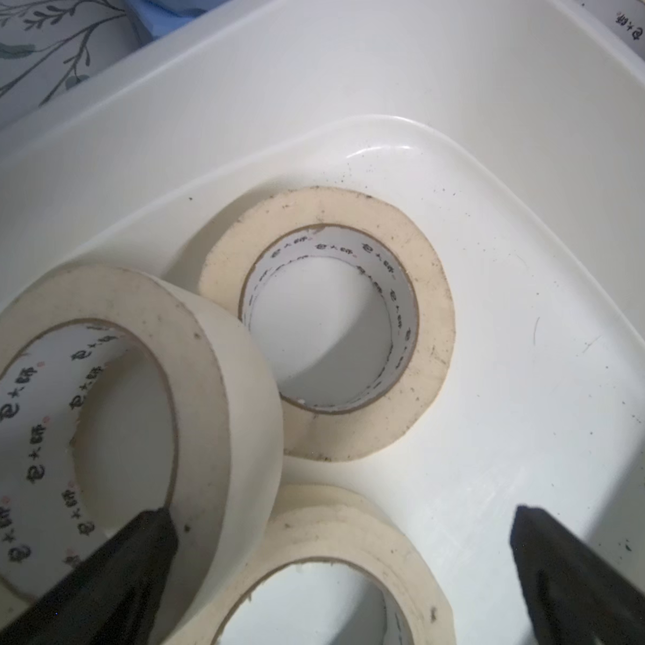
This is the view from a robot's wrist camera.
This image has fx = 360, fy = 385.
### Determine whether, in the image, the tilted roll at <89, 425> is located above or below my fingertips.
The tilted roll at <89, 425> appears above the fingertips in the image.

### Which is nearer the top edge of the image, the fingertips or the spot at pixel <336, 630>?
The fingertips are nearer the top of the image than the spot at pixel <336, 630>.

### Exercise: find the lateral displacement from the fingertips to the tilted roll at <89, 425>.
Just about 4 inches to the left.

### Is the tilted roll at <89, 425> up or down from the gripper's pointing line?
Move down.

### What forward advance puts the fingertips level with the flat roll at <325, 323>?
Around 4 inches to go.

